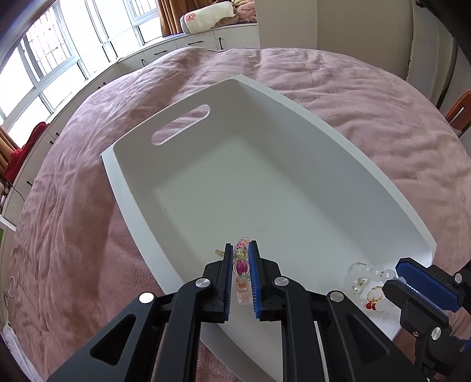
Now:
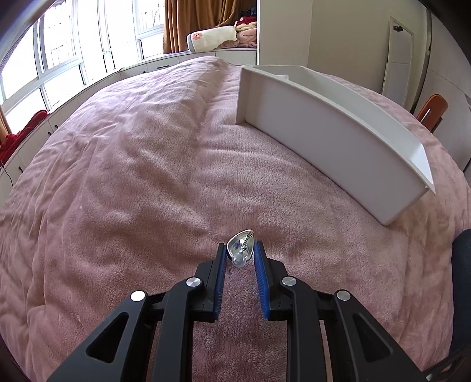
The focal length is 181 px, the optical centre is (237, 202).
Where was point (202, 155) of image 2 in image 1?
[107, 249]
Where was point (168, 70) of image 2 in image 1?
[137, 76]
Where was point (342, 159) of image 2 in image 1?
hidden
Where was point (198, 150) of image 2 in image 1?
[106, 241]
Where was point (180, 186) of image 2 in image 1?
[92, 284]
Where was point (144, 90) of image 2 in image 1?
[109, 109]
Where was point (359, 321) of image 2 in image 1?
on the gripper
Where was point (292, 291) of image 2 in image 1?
on the gripper
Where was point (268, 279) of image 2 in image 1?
on the gripper
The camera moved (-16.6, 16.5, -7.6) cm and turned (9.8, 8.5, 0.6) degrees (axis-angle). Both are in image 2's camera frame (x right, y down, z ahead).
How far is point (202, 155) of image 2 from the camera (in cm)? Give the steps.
In image 1: (107, 249)
Lens distortion: too large to triangulate
Depth by eye: about 23.7 cm
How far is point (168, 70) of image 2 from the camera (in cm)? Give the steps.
In image 1: (137, 76)
Lens distortion: too large to triangulate
Depth by eye: about 57.3 cm
